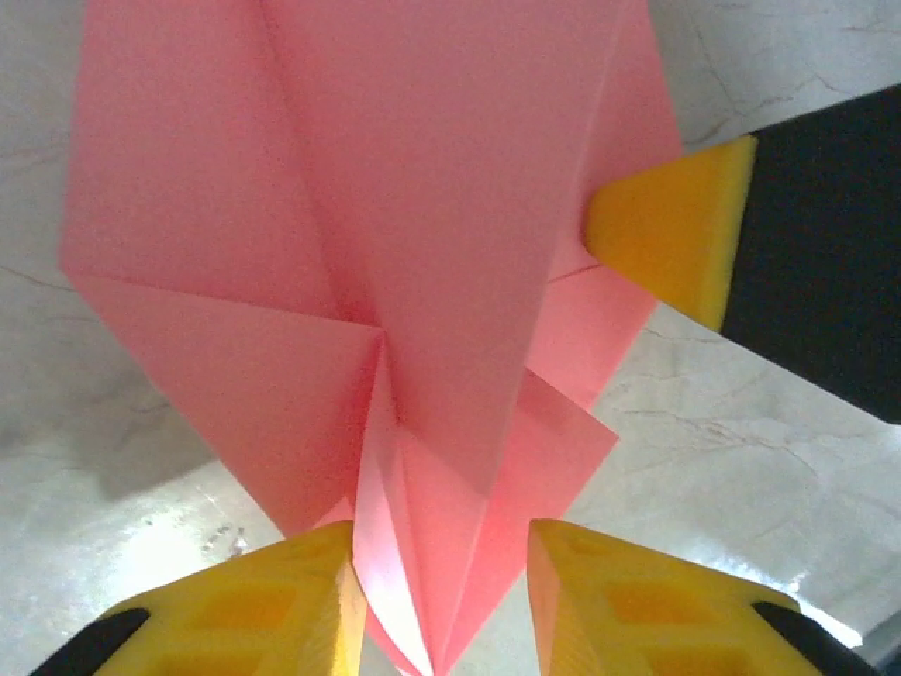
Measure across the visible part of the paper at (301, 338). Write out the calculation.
Real span ≈ 11.9 cm
Edge pixels: (118, 338), (634, 338)
Apparent span = 634 - 118 = 516 px
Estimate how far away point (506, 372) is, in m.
0.10
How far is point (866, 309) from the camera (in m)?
0.09
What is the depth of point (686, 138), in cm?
14.7
